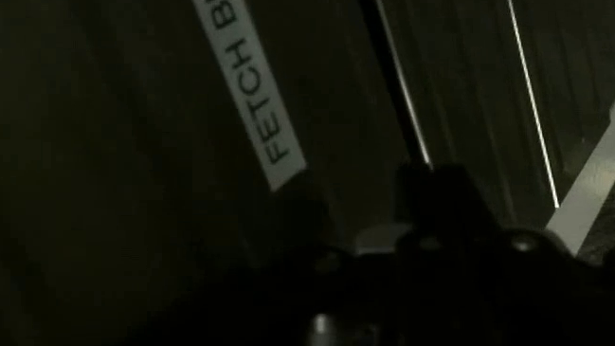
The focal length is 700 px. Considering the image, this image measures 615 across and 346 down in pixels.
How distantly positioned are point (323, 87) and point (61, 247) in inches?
2.85

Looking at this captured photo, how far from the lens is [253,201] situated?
0.468 ft

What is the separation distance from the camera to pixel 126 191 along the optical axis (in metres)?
0.120

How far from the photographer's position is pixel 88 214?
0.375ft

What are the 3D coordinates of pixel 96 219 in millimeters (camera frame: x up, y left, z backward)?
(-8, 35, -115)

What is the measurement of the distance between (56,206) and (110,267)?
0.014 meters

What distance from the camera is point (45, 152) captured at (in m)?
0.109

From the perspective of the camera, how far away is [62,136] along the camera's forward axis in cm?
11.1

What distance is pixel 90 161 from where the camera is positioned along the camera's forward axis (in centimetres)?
11.5

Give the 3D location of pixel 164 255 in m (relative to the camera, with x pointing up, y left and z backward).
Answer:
(-0.015, 0.026, -0.125)

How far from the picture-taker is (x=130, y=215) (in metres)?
0.120

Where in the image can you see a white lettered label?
(225, 31)

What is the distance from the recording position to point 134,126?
12.1cm
